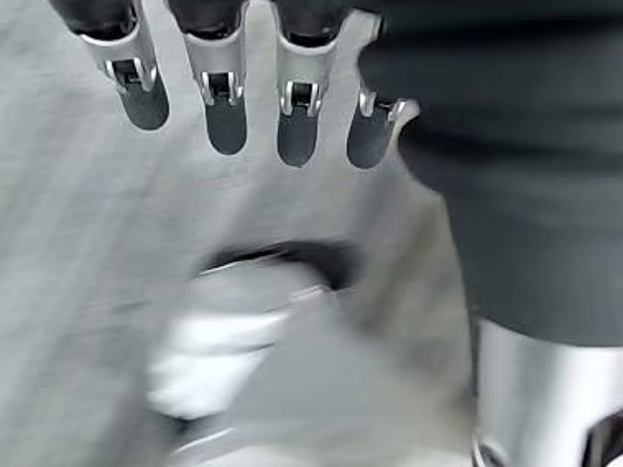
What is the depth value of pixel (599, 344)? (Unit: inches)
=> 2.7 inches
What is the depth value of pixel (508, 134)? (Unit: inches)
=> 2.4 inches
What is the depth value of pixel (102, 41)? (Unit: inches)
=> 5.1 inches
What is the depth value of pixel (22, 257)? (Unit: inches)
=> 21.4 inches
What is the depth value of pixel (316, 40)? (Unit: inches)
=> 5.5 inches
What is the depth value of pixel (431, 278)? (Unit: inches)
=> 25.8 inches
Work out how far pixel (311, 240) is from the camera's viewpoint. (Unit: inches)
=> 24.3 inches
